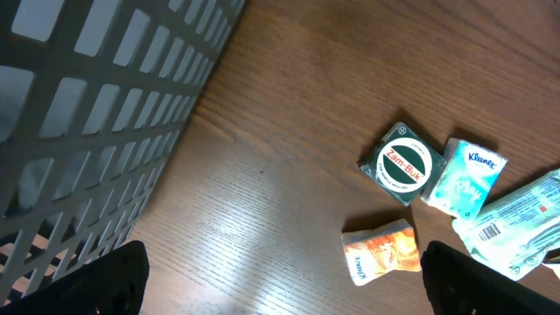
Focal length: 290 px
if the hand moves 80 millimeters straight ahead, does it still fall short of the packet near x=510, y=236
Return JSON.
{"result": true}
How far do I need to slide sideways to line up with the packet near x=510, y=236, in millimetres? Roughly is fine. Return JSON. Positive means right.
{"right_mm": 233}
